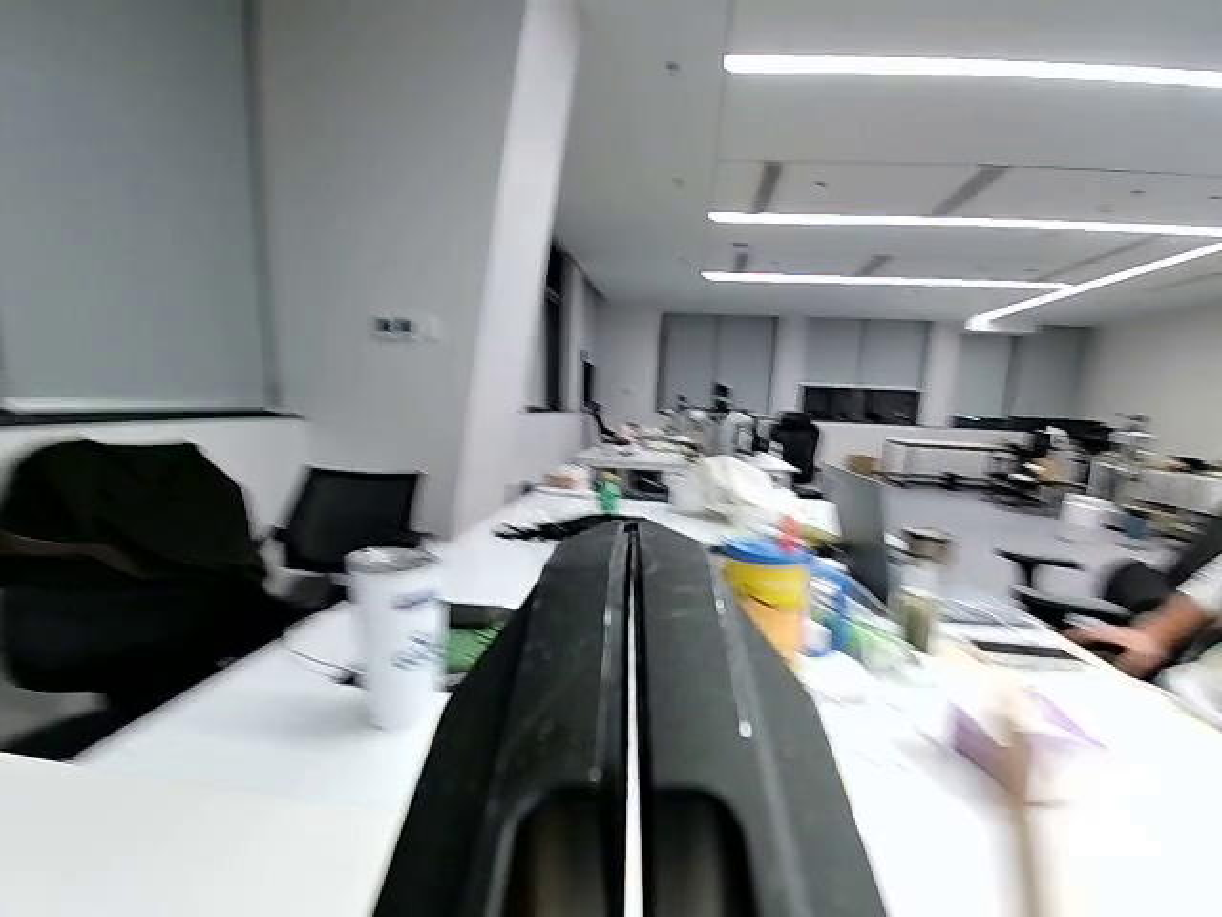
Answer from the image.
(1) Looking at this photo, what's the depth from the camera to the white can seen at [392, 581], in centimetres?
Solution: 55.6 cm.
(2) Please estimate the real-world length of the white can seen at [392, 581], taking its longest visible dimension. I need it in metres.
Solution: 0.175 m.
